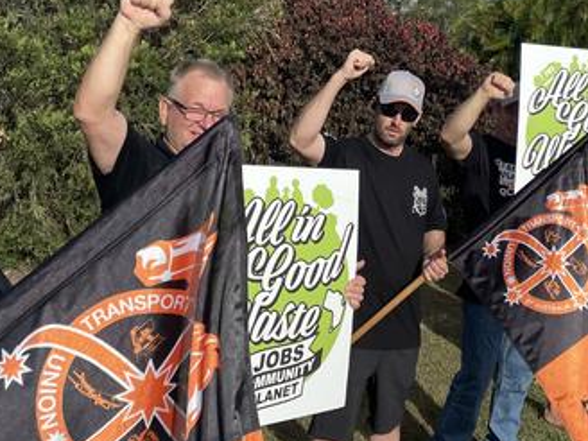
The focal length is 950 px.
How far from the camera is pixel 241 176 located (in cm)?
261

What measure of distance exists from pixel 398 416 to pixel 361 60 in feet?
4.87

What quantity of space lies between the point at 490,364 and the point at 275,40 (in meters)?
3.56

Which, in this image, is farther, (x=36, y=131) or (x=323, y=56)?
(x=323, y=56)

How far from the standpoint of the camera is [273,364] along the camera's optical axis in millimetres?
3581

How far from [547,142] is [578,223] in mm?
900

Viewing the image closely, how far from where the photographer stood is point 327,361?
3.70 m

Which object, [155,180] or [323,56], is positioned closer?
[155,180]

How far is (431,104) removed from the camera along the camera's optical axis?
860 cm

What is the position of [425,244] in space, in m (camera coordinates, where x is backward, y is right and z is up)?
(-4.06, 0.56, -0.10)

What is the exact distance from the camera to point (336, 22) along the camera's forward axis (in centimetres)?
749

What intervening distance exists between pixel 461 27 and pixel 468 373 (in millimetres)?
10818

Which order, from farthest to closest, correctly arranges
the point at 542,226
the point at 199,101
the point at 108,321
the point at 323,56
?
the point at 323,56, the point at 542,226, the point at 199,101, the point at 108,321

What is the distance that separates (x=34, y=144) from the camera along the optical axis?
6.21m

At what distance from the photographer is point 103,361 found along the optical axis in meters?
2.41

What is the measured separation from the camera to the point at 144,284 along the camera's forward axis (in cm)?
247

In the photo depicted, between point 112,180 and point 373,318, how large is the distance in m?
1.25

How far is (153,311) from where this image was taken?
2.48 m

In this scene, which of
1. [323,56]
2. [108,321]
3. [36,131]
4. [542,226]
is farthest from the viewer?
[323,56]

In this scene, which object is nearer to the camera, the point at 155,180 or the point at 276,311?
the point at 155,180

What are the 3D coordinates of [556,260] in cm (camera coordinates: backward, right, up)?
(-378, 106, -16)

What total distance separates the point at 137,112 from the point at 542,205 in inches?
133

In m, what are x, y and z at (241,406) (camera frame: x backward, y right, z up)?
(-2.54, -0.14, -0.49)
